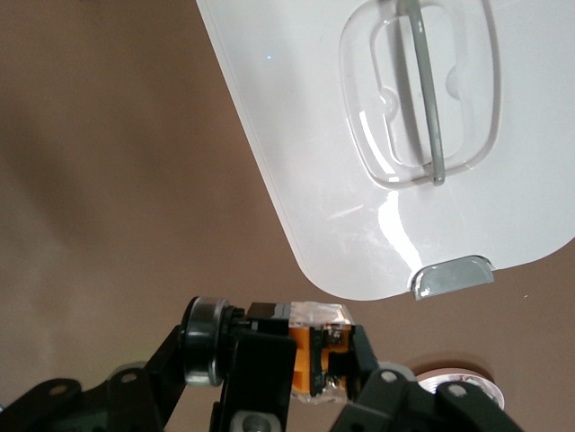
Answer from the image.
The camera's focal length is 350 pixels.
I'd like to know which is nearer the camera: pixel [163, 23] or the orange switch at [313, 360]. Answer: the orange switch at [313, 360]
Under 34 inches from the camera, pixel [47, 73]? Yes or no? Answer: yes
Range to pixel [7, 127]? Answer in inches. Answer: about 15.7 inches
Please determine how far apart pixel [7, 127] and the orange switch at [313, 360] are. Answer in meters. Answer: about 0.460 meters
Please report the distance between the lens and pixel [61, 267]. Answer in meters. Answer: about 0.489 meters
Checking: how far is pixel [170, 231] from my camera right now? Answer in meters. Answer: about 0.457 meters
